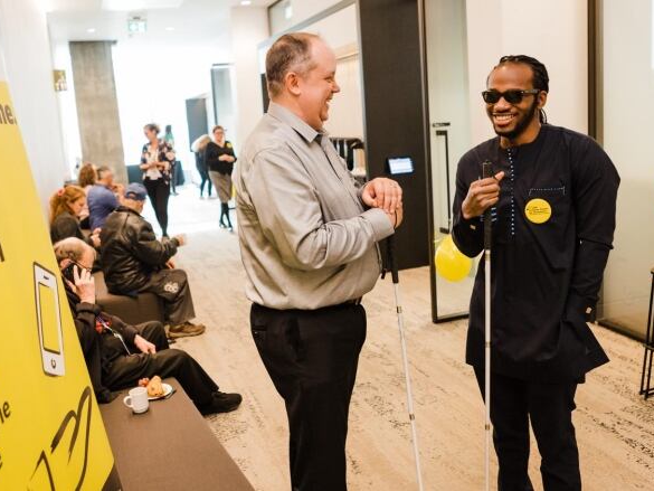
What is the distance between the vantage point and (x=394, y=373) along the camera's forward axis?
404 centimetres

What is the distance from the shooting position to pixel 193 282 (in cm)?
698

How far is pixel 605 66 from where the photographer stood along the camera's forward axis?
4.28 metres

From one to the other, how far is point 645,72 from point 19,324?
3981 mm

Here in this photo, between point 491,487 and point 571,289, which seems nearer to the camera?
point 571,289

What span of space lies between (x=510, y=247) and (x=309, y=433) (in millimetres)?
868

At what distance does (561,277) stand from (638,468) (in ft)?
4.23

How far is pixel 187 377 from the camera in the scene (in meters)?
3.45

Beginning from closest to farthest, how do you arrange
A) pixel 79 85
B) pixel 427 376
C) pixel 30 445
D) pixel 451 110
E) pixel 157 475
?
pixel 30 445
pixel 157 475
pixel 427 376
pixel 451 110
pixel 79 85

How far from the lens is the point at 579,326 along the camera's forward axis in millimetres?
2041

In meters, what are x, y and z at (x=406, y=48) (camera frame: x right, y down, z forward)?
(0.76, -1.90, 6.25)

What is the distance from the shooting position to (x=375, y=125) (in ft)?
20.7

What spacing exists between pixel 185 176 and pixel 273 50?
20.5 metres

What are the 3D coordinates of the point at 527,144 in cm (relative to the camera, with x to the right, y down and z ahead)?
(64, -32, 210)

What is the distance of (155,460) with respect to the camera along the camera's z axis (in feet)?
7.78

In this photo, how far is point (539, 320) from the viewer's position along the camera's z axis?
2069mm

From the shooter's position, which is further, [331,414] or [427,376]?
[427,376]

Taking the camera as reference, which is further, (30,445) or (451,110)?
(451,110)

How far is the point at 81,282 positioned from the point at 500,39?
3070mm

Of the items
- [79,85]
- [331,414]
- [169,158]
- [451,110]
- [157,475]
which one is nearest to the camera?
[331,414]

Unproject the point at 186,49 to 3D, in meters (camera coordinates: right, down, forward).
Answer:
(-3.51, -4.87, 15.87)

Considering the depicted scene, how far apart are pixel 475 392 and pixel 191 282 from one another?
4067 mm

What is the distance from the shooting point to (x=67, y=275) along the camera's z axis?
10.5ft
